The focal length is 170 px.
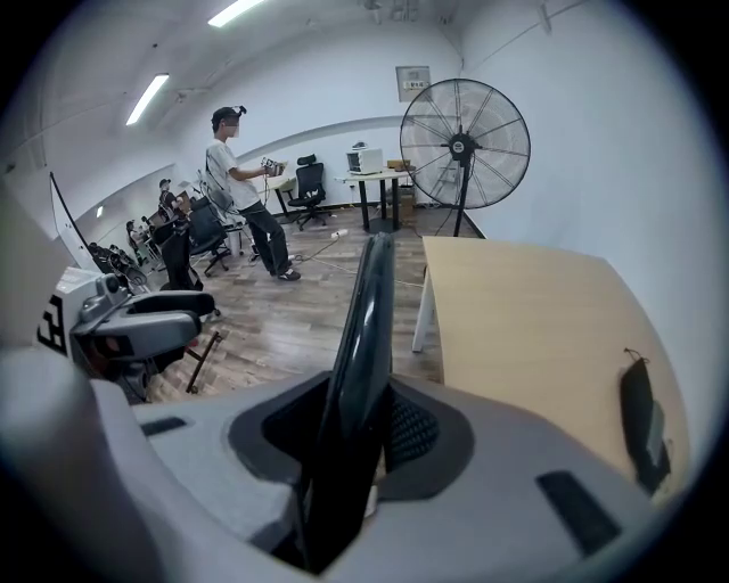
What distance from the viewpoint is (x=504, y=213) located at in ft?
4.233

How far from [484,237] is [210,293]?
3.542 meters

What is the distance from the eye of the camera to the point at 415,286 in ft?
4.748

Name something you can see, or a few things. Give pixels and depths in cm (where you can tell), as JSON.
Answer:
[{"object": "person", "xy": [246, 188], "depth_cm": 125.3}, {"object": "fan", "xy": [461, 141]}]

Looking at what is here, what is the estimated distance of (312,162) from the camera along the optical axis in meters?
2.493

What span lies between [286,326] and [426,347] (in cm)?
107.6

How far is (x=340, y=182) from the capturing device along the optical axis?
2.783 m

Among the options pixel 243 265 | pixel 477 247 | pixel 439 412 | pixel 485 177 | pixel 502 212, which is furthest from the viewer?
pixel 243 265

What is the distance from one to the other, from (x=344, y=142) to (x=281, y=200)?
5.283 ft

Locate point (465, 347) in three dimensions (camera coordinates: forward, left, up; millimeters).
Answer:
(292, -216, -109)

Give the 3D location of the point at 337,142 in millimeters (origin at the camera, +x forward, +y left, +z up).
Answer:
(2300, 273, 2455)

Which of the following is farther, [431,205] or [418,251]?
[431,205]

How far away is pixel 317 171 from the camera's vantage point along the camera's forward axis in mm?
2526

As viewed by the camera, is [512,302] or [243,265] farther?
[243,265]

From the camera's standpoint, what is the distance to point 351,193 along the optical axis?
288.3cm

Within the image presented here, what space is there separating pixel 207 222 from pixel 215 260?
604mm

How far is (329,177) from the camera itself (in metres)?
2.727

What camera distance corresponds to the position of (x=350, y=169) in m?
1.881
